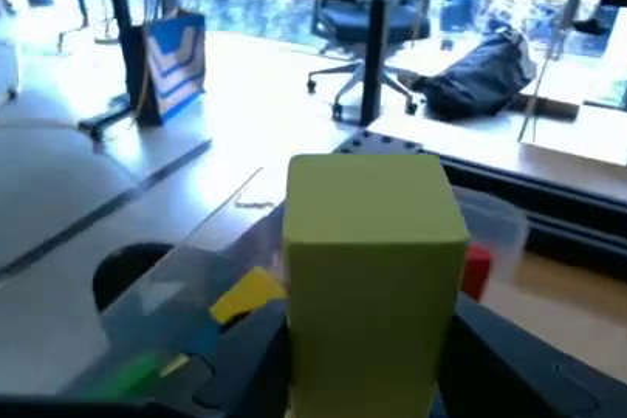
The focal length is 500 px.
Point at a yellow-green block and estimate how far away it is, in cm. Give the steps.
Location: (367, 308)
Opposite edges: (289, 301), (456, 304)
Size in pixels = √((456 − 289)² + (304 − 301)²) = 167 px
Actual size ≈ 2.8 cm
Distance = focal length × actual size / size in pixels = 500 × 2.8 / 167 = 8.4 cm
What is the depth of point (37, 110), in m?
2.679
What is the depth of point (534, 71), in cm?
254.5
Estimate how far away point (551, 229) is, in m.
0.338
